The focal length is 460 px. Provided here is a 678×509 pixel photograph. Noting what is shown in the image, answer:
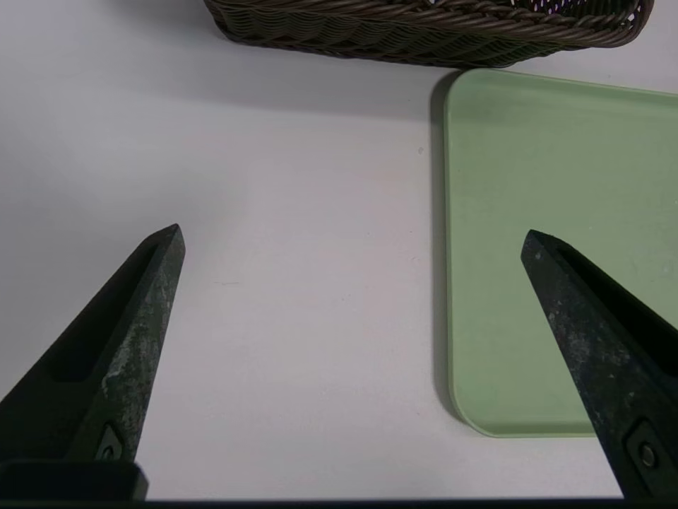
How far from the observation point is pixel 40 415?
0.066 meters

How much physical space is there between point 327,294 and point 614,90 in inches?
11.59

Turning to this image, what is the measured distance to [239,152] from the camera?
0.317m

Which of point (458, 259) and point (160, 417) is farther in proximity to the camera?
point (458, 259)

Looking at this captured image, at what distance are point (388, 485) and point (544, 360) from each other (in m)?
0.142

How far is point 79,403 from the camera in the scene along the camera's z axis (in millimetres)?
68

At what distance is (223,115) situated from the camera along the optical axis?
320 millimetres

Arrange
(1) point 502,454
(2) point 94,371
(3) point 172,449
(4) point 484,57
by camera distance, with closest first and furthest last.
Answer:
1. (2) point 94,371
2. (3) point 172,449
3. (1) point 502,454
4. (4) point 484,57

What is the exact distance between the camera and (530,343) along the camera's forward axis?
0.332 metres

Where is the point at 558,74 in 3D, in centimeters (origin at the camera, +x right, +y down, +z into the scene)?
(18.2, -15.0, 38.7)

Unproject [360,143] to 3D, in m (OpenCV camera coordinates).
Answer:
(0.015, -0.082, 0.337)

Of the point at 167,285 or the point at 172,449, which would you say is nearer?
the point at 167,285

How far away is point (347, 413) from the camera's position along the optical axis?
11.70 inches

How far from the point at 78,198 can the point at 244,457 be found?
197 mm

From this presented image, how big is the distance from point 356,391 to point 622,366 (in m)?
0.232

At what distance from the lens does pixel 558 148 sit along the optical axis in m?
0.370

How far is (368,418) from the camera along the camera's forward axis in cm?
30.0

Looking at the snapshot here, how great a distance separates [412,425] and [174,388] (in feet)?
0.512

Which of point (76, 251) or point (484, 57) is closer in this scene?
point (76, 251)

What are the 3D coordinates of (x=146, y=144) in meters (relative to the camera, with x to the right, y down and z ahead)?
(-0.132, -0.075, 0.305)

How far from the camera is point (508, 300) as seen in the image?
0.335 m

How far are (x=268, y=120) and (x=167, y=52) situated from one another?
0.287 ft

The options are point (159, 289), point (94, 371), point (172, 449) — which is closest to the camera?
point (94, 371)
